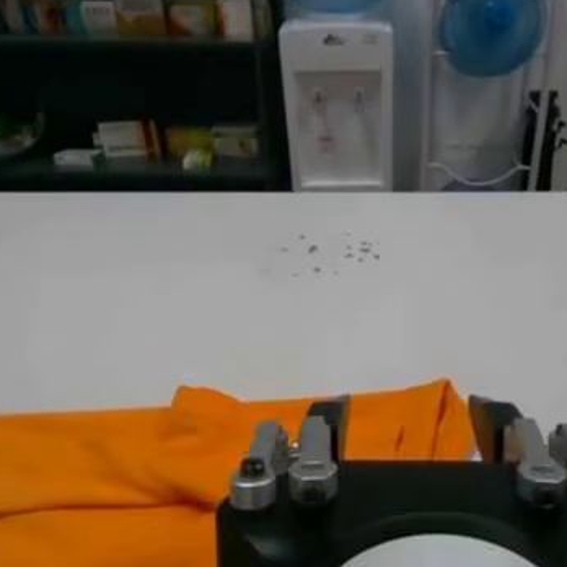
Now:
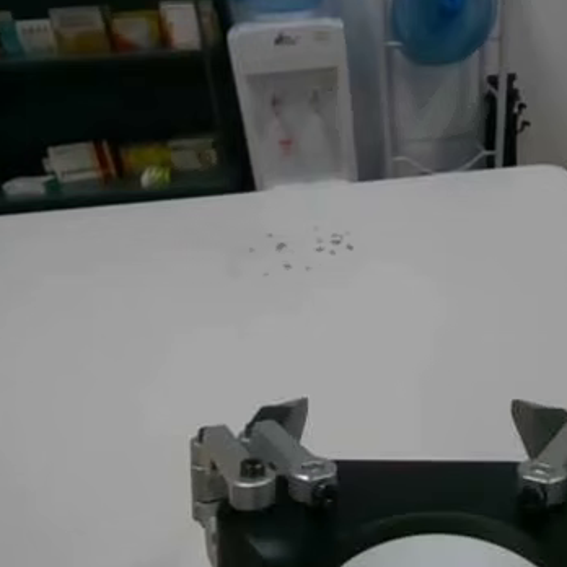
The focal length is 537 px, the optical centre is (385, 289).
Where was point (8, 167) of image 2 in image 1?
[61, 138]
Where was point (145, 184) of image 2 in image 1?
[187, 167]
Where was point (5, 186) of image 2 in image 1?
[56, 156]
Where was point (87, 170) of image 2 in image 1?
[133, 147]
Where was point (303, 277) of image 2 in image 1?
[330, 282]
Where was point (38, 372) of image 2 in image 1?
[81, 346]
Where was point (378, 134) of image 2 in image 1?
[417, 138]
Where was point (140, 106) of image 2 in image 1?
[189, 91]
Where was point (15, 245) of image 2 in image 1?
[67, 223]
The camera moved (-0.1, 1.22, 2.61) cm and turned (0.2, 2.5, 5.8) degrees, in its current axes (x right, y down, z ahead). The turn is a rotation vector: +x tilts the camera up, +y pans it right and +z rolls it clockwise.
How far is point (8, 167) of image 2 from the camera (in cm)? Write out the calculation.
In image 1: (61, 138)
Lens distortion: small
Without the rotation = (61, 138) rotated by (-0.2, -2.5, -5.8) degrees = (14, 171)
Disparity in x = 14 - 8 = 6 px, too small to triangulate
Estimated depth: about 177.6 cm
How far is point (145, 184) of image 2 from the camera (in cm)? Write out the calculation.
In image 1: (187, 167)
Lens distortion: small
Without the rotation = (187, 167) rotated by (-0.2, -2.5, -5.8) degrees = (149, 189)
Disparity in y = 189 - 184 = 5 px, too small to triangulate
Estimated depth: about 159.8 cm
